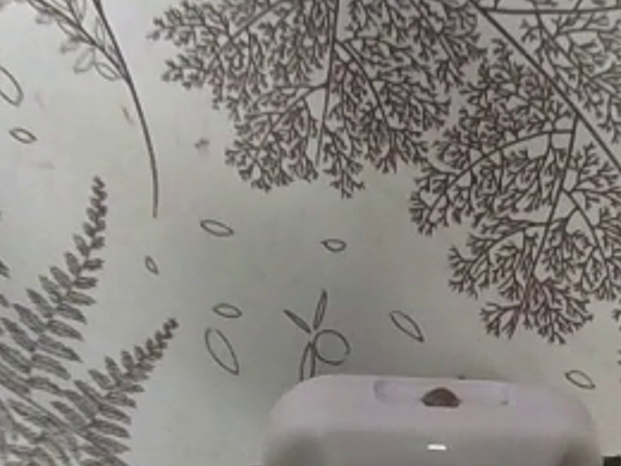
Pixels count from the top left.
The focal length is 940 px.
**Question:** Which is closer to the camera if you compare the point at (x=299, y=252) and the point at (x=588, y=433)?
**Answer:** The point at (x=588, y=433).

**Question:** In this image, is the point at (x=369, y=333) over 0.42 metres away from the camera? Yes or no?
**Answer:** No.

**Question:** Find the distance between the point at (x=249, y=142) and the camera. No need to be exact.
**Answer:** Roughly 0.17 metres.

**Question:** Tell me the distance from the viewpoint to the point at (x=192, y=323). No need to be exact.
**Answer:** Roughly 0.18 metres.

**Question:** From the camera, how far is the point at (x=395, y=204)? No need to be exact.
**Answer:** Roughly 0.16 metres.

